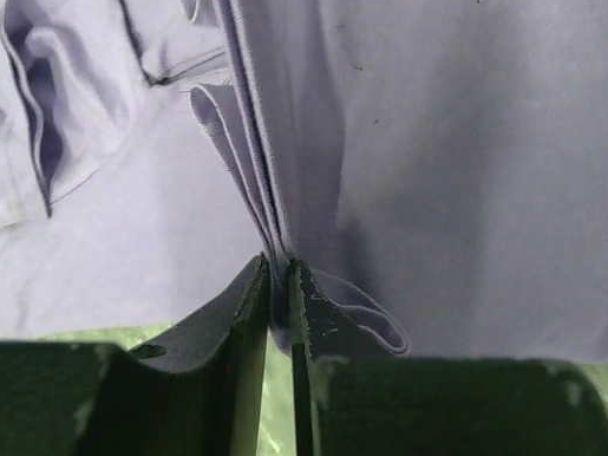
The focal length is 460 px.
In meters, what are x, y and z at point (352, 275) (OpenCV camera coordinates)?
(0.019, 0.018, 0.180)

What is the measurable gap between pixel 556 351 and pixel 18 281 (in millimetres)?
332

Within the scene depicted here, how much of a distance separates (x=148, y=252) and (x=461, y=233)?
0.169m

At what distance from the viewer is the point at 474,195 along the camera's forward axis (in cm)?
15.7

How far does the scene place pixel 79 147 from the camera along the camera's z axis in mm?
265

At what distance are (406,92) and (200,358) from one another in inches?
4.86

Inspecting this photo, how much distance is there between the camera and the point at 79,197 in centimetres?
27.3

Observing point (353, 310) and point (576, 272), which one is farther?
point (353, 310)

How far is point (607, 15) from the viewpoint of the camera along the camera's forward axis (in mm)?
131

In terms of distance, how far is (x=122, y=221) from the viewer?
26.0cm

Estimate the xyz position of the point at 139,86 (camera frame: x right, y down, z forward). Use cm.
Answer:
(-8.3, -7.2, 23.1)

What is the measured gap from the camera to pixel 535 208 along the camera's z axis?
0.149m

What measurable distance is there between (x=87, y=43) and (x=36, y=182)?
84 millimetres

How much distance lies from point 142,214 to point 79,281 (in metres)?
0.078

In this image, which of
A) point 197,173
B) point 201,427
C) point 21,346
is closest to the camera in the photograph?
point 21,346

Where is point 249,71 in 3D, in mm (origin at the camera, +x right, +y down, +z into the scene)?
(-17, -48, 140)

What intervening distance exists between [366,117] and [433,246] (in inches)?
2.08

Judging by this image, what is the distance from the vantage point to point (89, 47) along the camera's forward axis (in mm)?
244

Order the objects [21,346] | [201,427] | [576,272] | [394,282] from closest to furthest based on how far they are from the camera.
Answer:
[21,346] → [201,427] → [576,272] → [394,282]

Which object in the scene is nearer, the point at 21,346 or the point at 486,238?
the point at 21,346

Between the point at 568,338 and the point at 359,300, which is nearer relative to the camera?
the point at 568,338

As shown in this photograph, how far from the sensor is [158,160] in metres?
0.236

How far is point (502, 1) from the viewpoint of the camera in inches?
5.60
